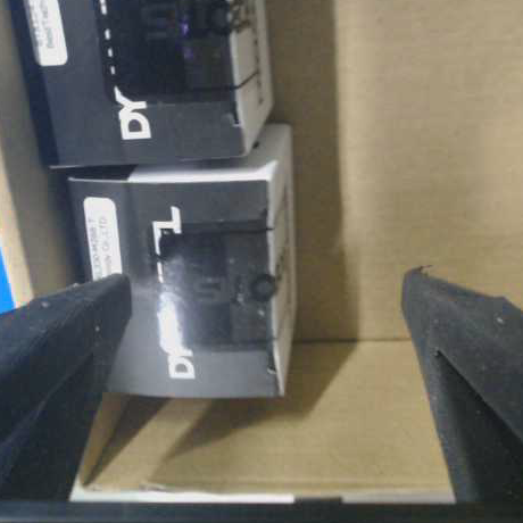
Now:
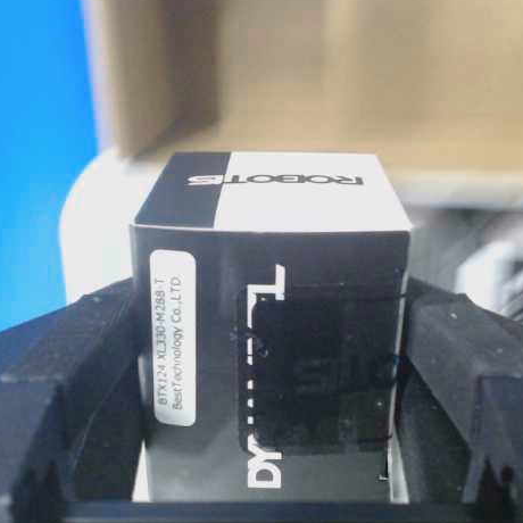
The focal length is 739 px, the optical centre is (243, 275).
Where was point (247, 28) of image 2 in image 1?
hidden
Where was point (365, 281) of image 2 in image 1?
moved
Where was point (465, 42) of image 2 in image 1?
[509, 239]
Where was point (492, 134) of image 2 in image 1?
out of view
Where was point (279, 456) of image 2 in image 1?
moved
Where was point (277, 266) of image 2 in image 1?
moved
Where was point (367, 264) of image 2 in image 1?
moved
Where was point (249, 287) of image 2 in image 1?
moved
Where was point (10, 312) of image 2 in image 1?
out of view
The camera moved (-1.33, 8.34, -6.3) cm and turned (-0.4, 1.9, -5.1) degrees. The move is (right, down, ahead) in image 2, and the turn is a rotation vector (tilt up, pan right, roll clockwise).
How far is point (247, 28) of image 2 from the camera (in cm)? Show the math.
Same point in image 1: hidden, so can't triangulate
Depth by eye ≈ 29.2 cm
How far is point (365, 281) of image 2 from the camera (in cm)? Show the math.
Same point in image 1: it moved, so can't triangulate
Depth by eye ≈ 12.4 cm
